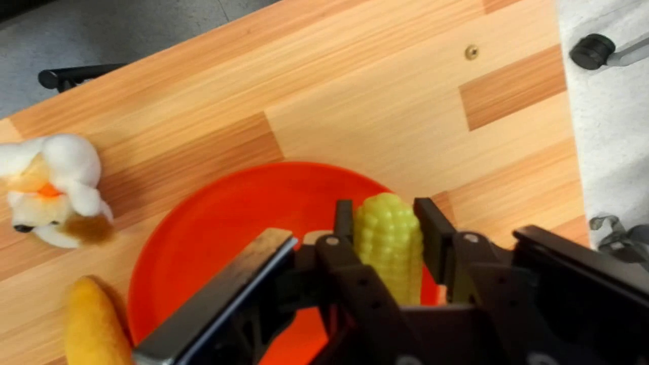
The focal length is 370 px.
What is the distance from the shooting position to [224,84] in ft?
0.641

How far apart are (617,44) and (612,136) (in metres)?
0.212

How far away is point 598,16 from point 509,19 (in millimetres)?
831

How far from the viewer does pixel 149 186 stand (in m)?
0.206

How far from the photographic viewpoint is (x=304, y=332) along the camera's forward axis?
9.19 inches

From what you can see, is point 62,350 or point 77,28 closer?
point 62,350

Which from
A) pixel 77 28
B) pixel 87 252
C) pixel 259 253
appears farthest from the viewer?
pixel 77 28

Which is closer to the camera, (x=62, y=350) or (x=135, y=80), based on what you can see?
(x=135, y=80)

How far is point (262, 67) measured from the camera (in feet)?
0.641

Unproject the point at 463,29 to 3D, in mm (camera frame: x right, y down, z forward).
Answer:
(77, -84, 204)

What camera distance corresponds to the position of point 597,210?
966 mm

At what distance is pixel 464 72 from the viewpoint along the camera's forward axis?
21.2cm

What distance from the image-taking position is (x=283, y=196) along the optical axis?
0.211 meters

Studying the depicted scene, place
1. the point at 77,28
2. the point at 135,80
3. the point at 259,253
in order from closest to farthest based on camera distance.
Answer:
the point at 259,253, the point at 135,80, the point at 77,28

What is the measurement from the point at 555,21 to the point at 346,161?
14.2cm

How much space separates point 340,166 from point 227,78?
0.260 feet

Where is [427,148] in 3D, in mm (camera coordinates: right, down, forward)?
(62, -21, 223)

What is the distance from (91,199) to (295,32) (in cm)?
12.8

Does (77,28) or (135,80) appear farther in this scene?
(77,28)

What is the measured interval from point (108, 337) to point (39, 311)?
47mm

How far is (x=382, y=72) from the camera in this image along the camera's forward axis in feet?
0.673

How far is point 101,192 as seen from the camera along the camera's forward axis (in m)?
0.203

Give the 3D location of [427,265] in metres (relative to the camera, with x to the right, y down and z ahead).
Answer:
(0.039, 0.031, 0.140)
